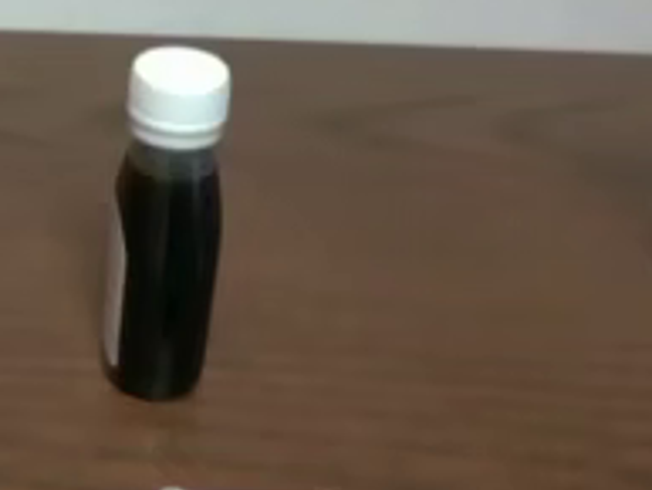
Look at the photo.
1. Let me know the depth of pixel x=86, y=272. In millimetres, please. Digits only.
422
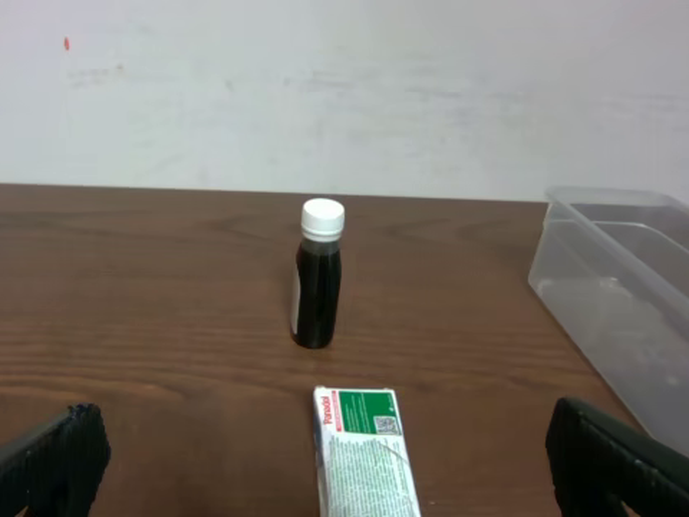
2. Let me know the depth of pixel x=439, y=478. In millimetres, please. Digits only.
283
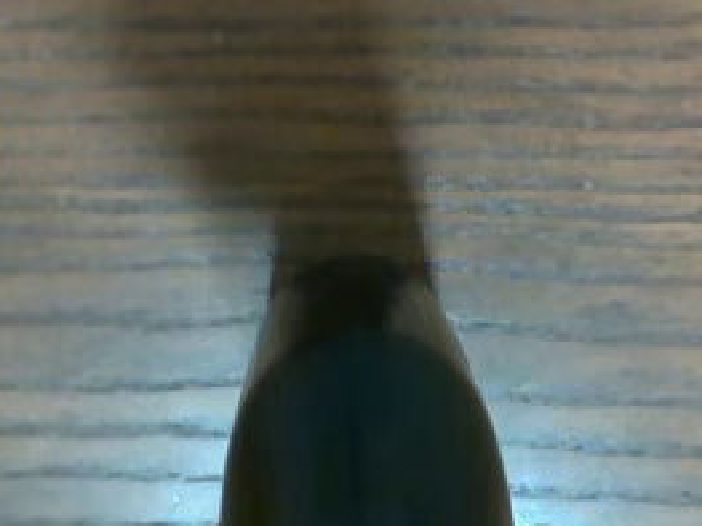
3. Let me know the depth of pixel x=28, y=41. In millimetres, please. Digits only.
153
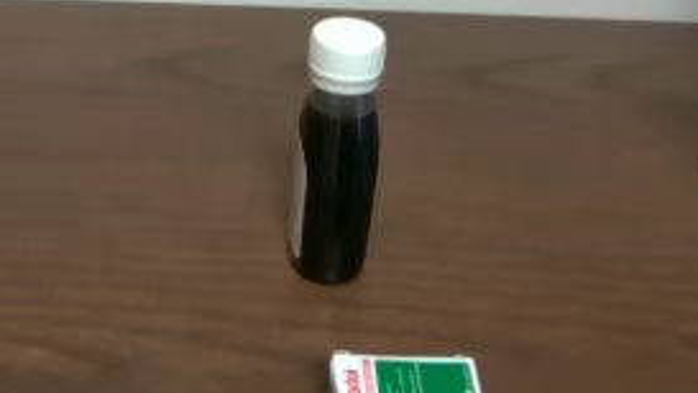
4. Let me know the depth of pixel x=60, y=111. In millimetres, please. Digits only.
472
